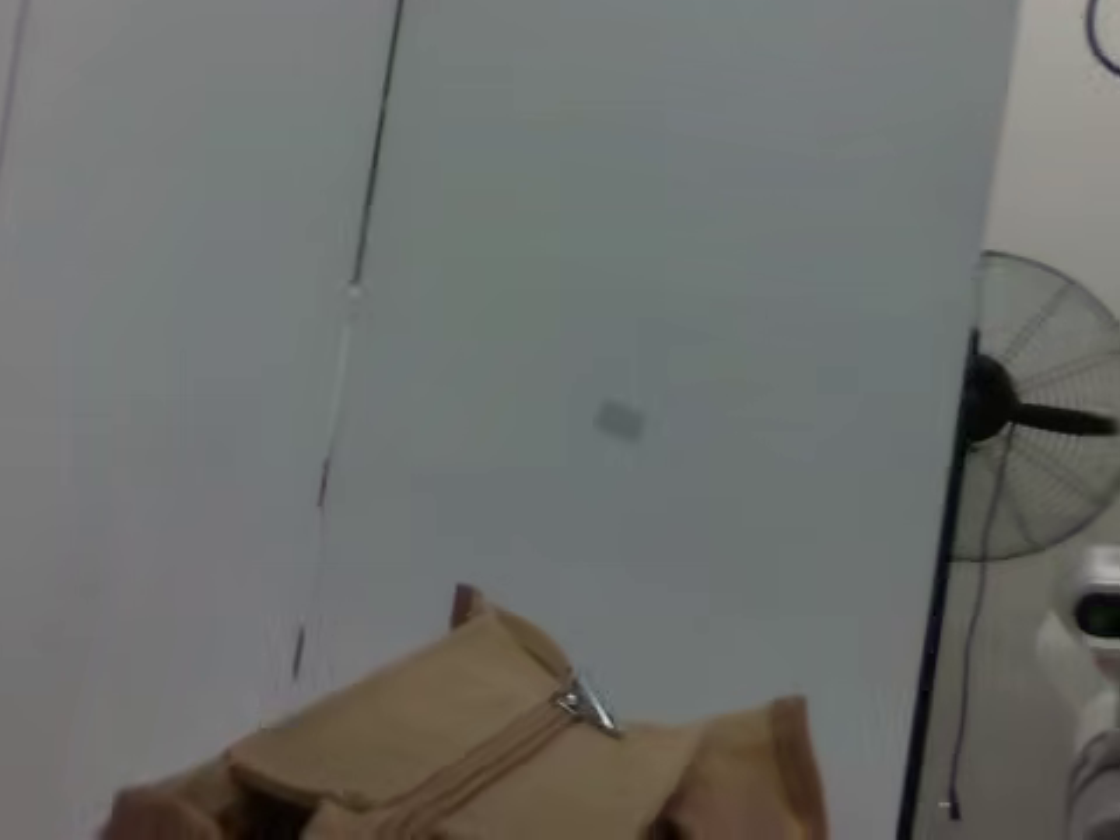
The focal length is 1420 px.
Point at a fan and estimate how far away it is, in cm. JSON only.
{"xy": [1051, 402], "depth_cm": 252.2}
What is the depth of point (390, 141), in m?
1.007
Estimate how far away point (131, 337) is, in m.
0.758
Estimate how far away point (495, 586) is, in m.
0.972
